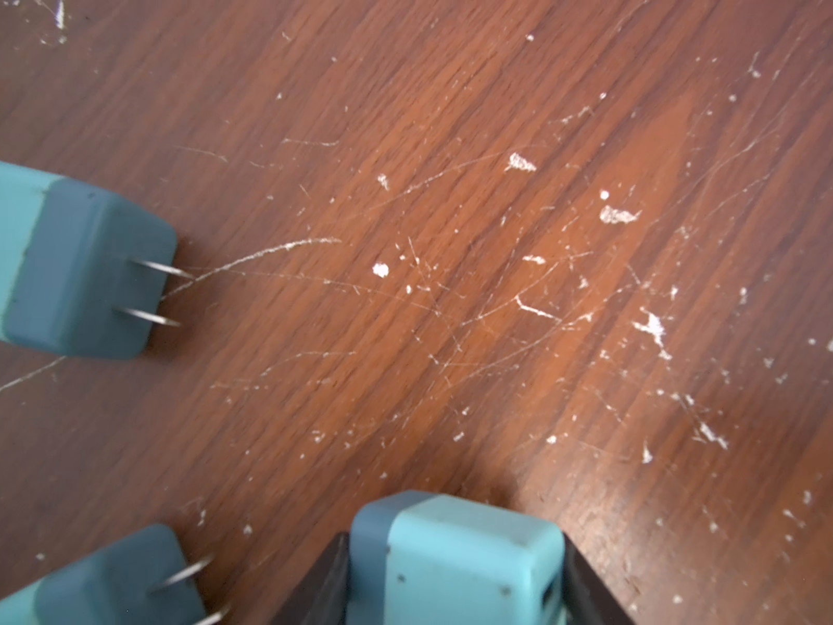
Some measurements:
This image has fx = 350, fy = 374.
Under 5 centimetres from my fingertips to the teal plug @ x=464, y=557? Yes.
